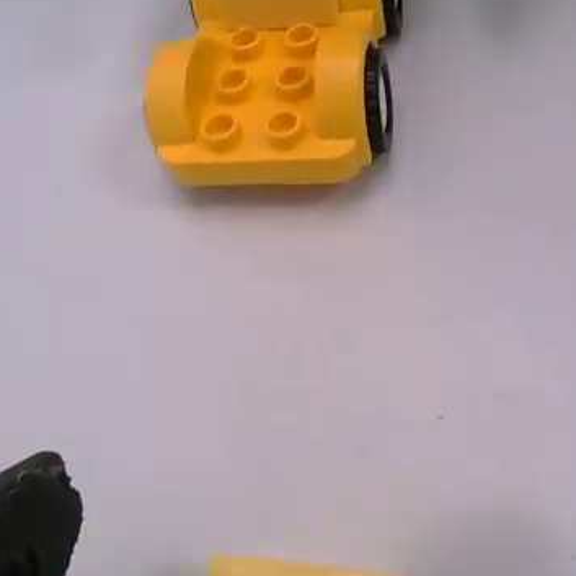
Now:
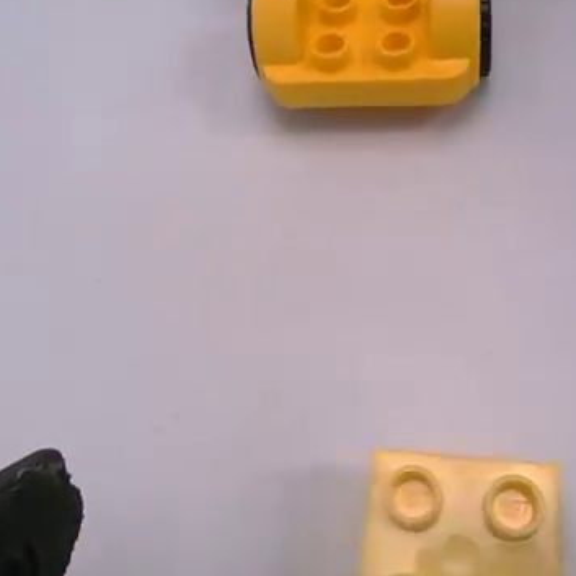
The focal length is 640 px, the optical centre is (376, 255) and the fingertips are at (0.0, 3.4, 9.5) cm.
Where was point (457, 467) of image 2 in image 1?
out of view
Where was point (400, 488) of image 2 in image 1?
out of view
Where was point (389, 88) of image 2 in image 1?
[278, 168]
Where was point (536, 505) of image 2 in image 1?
out of view
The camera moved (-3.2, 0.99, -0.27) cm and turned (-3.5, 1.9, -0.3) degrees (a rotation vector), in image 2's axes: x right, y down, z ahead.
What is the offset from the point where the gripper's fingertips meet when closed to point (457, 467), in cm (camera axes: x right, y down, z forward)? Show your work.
In image 1: out of view, so can't triangulate
Estimated depth ≈ 10.9 cm
Right of the camera = (x - centre x) * depth / focal length = (457 - 376) * 10.9 / 640 = 1.4 cm
Down from the camera = (y - centre y) * depth / focal length = (467 - 255) * 10.9 / 640 = 3.6 cm
Offset = (right, down, depth) - fingertips = (1.4, 3.6, 10.9) - (0.0, 3.4, 9.5) = (1.4, 0.2, 1.4) cm
Between the fingers? maybe
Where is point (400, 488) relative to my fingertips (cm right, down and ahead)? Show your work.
In image 1: out of view, so can't triangulate
Estimated depth ≈ 10.9 cm
Right of the camera = (x - centre x) * depth / focal length = (400 - 376) * 10.9 / 640 = 0.4 cm
Down from the camera = (y - centre y) * depth / focal length = (488 - 255) * 10.9 / 640 = 4.0 cm
Offset = (right, down, depth) - fingertips = (0.4, 4.0, 10.9) - (0.0, 3.4, 9.5) = (0.4, 0.6, 1.4) cm
Between the fingers? maybe
